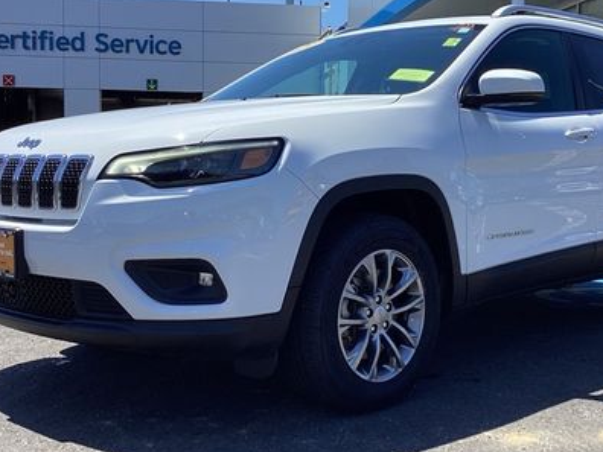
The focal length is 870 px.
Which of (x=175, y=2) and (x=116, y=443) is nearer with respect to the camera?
(x=116, y=443)

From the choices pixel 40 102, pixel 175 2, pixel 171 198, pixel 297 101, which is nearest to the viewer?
pixel 171 198

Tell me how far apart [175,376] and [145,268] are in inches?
50.7

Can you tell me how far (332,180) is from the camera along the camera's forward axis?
367cm

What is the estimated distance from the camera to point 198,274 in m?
3.46

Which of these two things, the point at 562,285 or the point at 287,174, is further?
the point at 562,285

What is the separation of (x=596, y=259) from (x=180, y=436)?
273cm

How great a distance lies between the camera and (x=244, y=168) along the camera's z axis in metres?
3.47

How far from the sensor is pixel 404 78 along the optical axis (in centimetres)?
443

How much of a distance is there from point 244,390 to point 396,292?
934 mm

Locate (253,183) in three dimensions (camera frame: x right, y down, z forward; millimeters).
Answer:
(-190, -169, 3442)

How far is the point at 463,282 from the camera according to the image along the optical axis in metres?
4.26

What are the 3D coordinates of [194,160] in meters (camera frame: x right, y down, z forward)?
(-0.43, -0.26, 3.45)

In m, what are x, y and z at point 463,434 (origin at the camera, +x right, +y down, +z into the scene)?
(0.69, 0.89, 3.73)

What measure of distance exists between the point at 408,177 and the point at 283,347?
3.14 feet

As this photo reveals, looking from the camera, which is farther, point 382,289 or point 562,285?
point 562,285

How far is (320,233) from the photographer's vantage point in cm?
378

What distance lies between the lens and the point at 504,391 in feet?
14.2

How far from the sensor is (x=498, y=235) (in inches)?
173

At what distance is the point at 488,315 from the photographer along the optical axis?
20.4 ft

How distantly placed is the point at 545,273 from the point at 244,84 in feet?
7.04

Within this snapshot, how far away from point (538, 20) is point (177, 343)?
2948 millimetres

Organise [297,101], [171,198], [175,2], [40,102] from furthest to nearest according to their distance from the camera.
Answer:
[40,102], [175,2], [297,101], [171,198]
